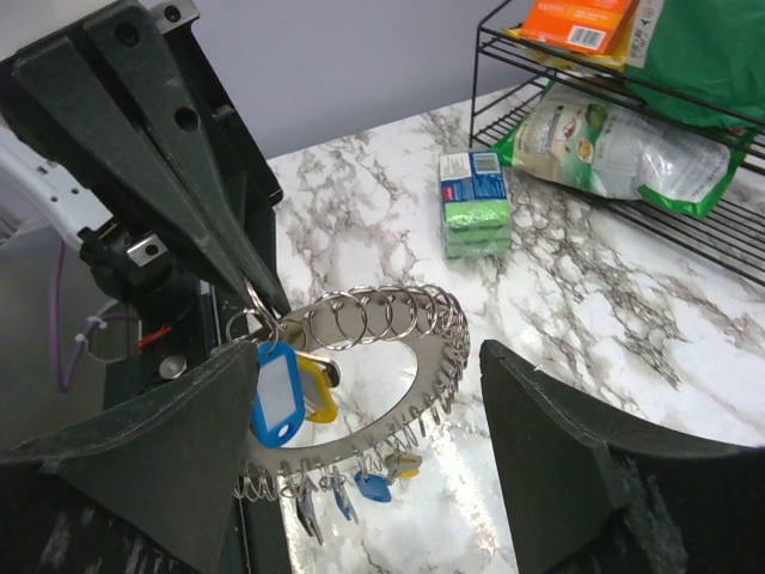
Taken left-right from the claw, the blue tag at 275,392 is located three centimetres left.
